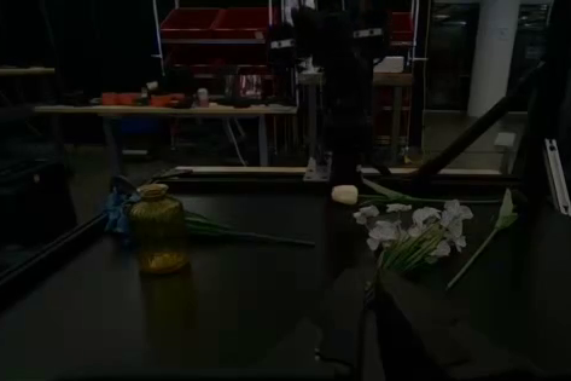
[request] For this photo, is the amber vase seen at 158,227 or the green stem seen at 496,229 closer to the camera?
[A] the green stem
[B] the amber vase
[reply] B
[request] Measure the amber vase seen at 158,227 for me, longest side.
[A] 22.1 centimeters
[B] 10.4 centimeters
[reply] B
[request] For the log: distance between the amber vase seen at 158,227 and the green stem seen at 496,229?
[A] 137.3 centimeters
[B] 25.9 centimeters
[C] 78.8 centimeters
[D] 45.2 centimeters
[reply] D
